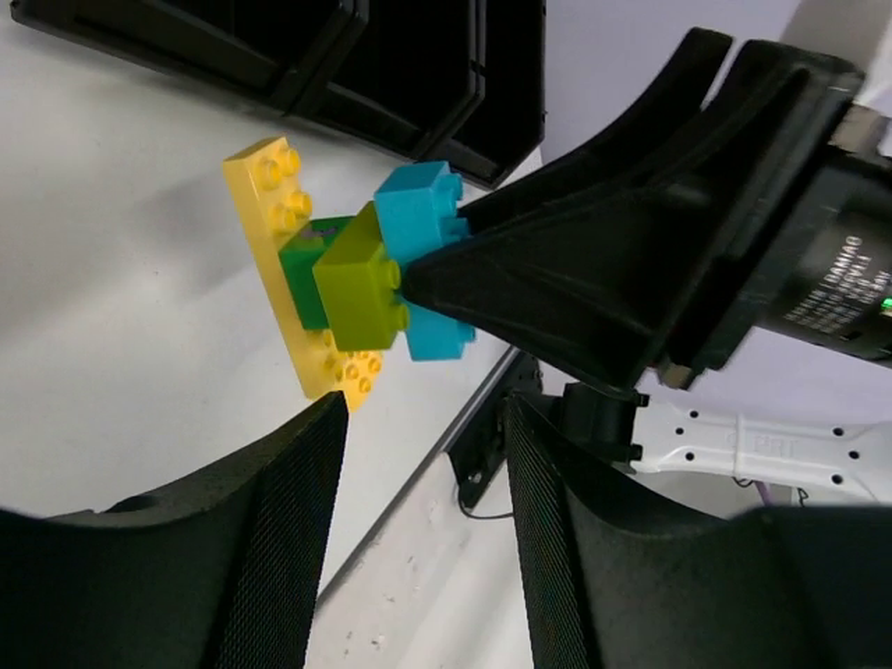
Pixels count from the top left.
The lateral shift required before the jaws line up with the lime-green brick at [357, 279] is 0.8 in to the left.
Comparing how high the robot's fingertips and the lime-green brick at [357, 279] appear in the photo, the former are lower.
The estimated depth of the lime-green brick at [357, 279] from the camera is 6.4 in.
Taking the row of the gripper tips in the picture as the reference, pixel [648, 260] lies above it.
